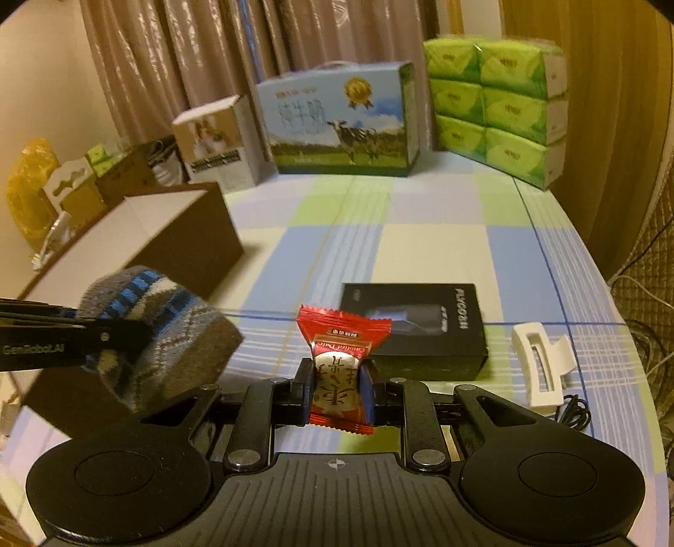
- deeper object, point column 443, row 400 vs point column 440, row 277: point column 440, row 277
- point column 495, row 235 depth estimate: 37.8 centimetres
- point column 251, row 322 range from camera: 34.3 centimetres
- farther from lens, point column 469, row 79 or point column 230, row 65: point column 230, row 65
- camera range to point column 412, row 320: 25.6 centimetres
